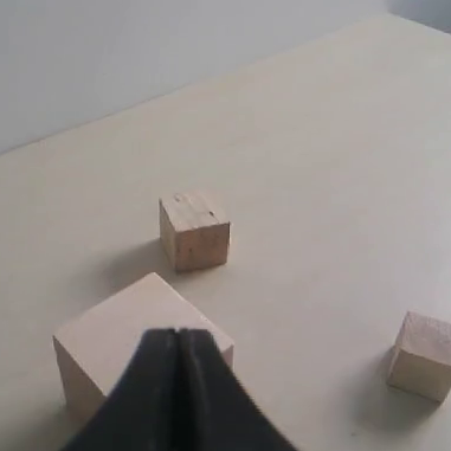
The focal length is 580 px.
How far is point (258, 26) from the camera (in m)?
0.793
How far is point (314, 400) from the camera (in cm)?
40.8
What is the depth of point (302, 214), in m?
0.563
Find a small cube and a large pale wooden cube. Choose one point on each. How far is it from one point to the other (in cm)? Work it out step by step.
Small cube: pixel (427, 356), depth ≈ 39.1 cm
Large pale wooden cube: pixel (96, 345), depth ≈ 34.7 cm
Difference in the image plane ≈ 21.5 cm
Depth difference = 39.1 - 34.7 = 4.4 cm
Straight-line distance = sqrt(difference in the image plane^2 + depth difference^2) = sqrt(21.5^2 + 4.4^2) = 21.9 cm
